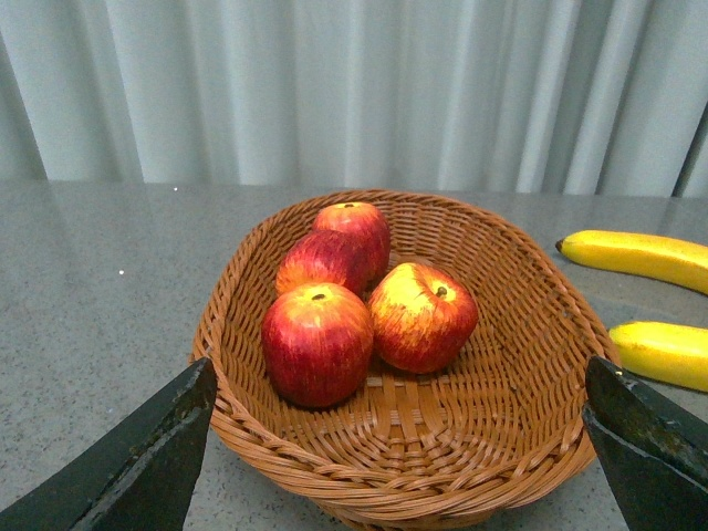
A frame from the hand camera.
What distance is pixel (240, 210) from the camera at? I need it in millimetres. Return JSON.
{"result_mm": 571}

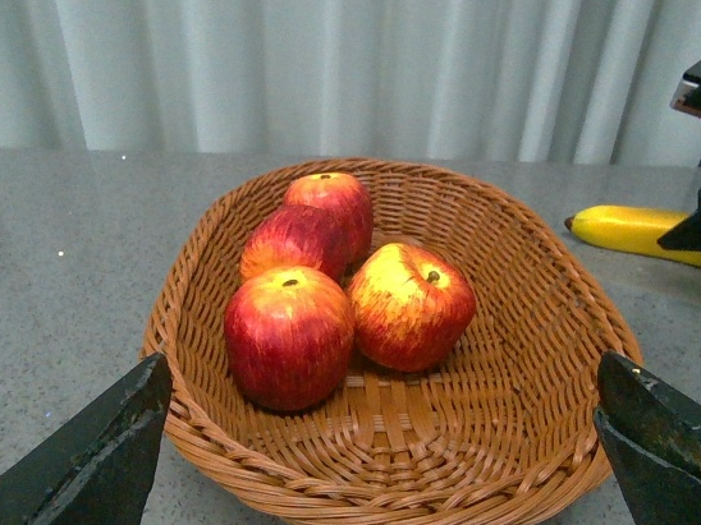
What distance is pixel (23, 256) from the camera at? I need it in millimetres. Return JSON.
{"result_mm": 412}

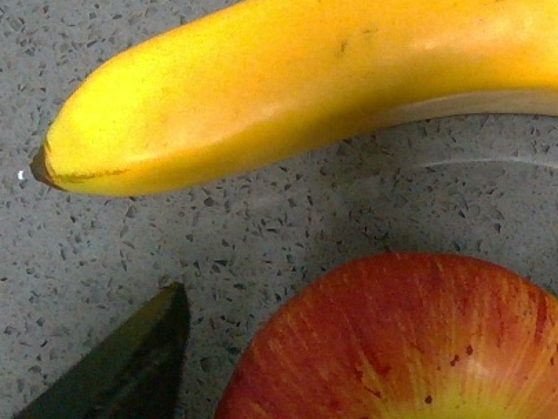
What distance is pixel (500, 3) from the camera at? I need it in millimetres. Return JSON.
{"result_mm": 101}

